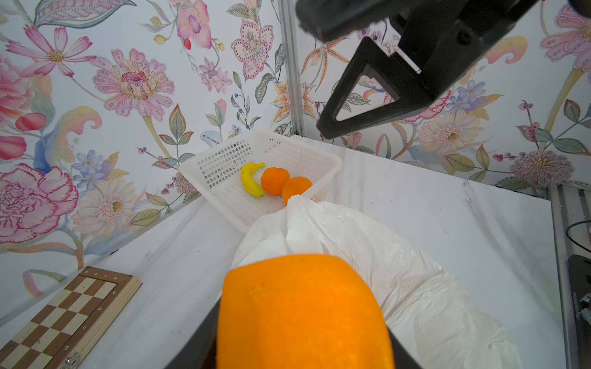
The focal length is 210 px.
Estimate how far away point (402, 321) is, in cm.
20.4
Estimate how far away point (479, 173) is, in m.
0.55
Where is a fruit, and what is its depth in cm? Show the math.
Position in the image: (275, 176)
Edge pixels: (267, 192), (280, 168)
Size in the image = √((280 − 267)² + (192 − 168)²) = 27 px
Actual size ≈ 6.7 cm
Depth = focal length × actual size ÷ size in the image = 210 × 6.7 ÷ 27 = 52.1 cm
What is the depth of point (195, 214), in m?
0.54
